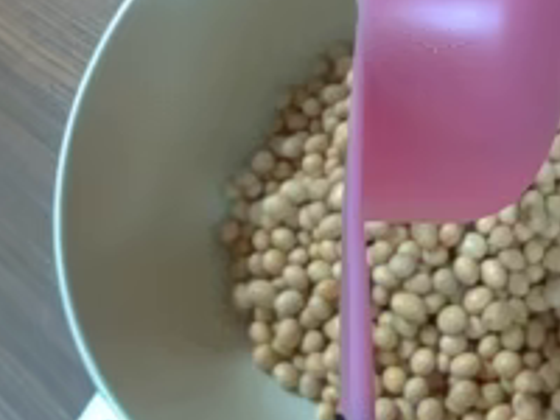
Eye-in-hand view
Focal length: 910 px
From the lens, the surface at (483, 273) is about 220 mm away.
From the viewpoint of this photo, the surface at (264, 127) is 264 mm away.
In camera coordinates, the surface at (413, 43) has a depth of 122 mm.
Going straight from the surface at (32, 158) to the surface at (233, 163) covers 136 mm.
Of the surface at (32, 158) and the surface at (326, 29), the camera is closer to the surface at (326, 29).
